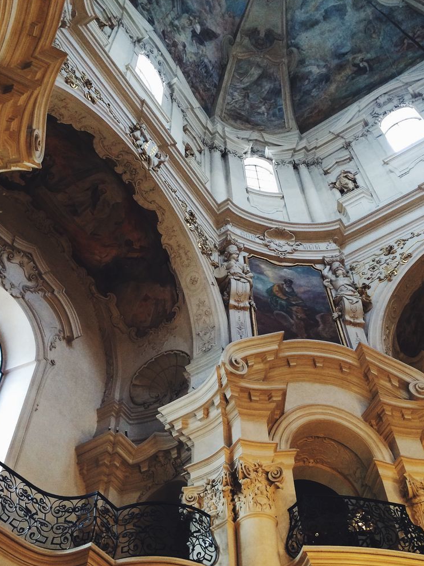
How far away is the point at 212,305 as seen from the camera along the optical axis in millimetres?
10443

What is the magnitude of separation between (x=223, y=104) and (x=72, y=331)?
8852 millimetres

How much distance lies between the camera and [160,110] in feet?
41.5

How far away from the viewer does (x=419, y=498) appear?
26.5 feet

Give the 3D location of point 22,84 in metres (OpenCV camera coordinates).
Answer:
(-1.90, -1.99, 6.11)

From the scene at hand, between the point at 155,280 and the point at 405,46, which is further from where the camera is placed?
the point at 405,46

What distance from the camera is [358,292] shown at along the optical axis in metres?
11.5

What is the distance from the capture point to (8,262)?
10229 mm

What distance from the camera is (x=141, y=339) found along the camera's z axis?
11217 mm

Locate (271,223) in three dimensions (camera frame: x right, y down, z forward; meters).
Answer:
(1.23, -1.23, 12.53)

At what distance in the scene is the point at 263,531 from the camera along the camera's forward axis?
7.18 m

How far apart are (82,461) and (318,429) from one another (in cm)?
362

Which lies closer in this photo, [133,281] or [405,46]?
[133,281]

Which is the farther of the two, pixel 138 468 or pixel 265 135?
pixel 265 135

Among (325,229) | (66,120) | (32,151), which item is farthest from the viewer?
(325,229)

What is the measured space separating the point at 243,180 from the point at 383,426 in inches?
282

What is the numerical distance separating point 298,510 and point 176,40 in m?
12.3

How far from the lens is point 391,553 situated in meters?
7.07

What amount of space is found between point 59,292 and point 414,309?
21.7 ft

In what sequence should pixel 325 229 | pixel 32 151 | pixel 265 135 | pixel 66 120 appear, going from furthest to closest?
pixel 265 135 → pixel 325 229 → pixel 66 120 → pixel 32 151

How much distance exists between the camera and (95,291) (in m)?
11.3

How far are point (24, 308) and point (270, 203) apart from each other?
20.7ft

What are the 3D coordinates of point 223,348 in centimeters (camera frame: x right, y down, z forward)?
(19, 103, 967)
